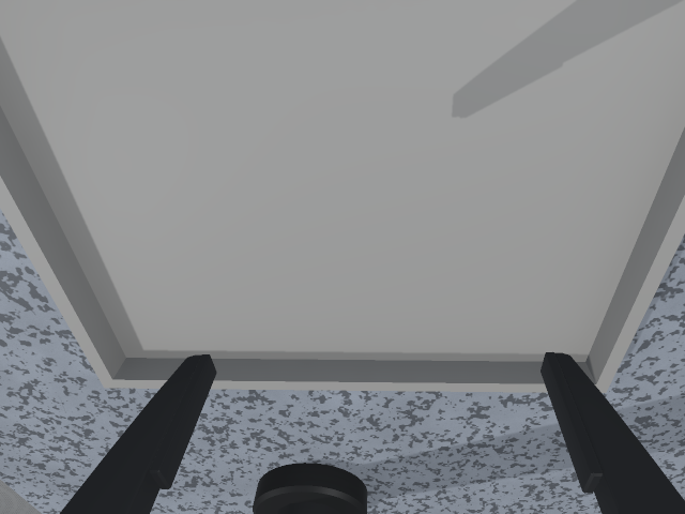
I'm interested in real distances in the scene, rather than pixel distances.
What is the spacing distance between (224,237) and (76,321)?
0.294 feet

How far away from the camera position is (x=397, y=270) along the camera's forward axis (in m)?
0.215

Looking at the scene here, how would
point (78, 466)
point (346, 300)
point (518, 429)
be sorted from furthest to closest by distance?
point (78, 466)
point (518, 429)
point (346, 300)

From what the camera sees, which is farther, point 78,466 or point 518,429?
point 78,466

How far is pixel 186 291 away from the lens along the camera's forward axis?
0.233m

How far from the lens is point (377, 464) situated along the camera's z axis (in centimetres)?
32.7

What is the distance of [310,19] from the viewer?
15.3 cm

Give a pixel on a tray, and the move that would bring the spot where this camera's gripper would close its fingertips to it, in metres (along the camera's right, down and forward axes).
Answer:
(349, 175), offset (-0.006, -0.065, 0.064)

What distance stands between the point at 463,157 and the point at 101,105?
14.7cm

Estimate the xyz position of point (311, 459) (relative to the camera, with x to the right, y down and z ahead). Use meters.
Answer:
(-0.022, 0.153, 0.329)

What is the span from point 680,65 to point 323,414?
0.873ft

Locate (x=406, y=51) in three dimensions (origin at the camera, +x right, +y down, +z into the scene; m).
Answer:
(0.023, -0.075, 0.156)

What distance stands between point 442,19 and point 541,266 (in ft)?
0.400

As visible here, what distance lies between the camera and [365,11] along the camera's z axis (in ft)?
0.493

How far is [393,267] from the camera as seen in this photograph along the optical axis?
0.214 m

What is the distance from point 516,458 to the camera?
0.313 m

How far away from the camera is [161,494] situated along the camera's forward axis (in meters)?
0.373
